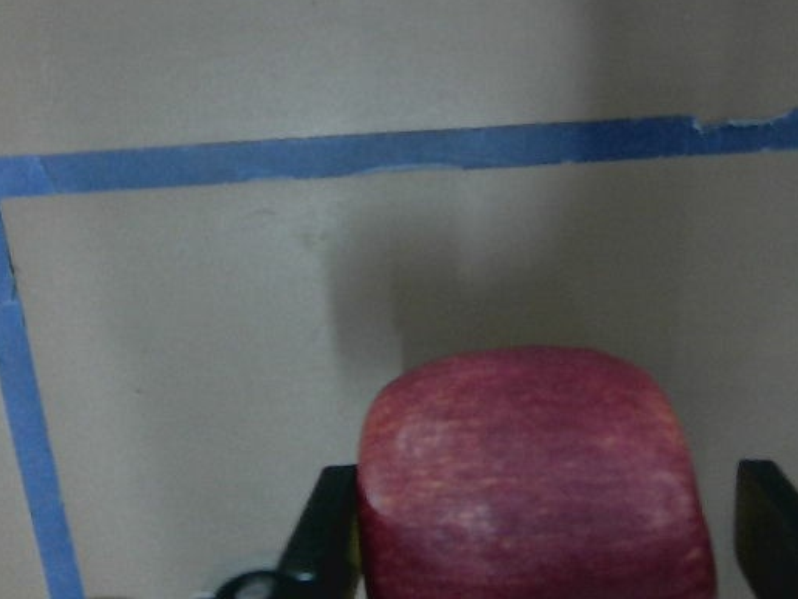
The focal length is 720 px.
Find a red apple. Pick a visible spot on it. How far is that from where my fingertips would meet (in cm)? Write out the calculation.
Where the fingertips would meet: pixel (545, 487), depth ≈ 16.0 cm
Red apple: pixel (525, 474), depth ≈ 12.6 cm
Forward = object depth - fingertip depth = 12.6 - 16.0 = -3.4 cm
Right of the fingertips ≈ -0.6 cm
Down from the fingertips ≈ -1.4 cm
Distance = √(forward² + right² + down²) = √((-3.4)² + (-0.6)² + (-1.4)²) = 3.7 cm
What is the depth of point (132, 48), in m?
0.170
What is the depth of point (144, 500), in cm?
19.8
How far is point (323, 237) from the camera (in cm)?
18.1
